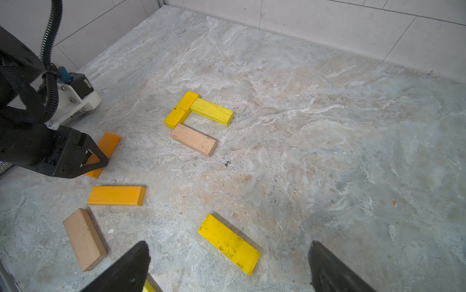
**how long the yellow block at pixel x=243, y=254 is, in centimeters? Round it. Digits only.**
9

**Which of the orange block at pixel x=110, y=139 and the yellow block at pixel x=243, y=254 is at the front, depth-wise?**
yellow block

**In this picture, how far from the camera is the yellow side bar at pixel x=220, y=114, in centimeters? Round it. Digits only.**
34

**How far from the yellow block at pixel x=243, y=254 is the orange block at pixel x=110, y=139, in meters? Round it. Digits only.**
0.33

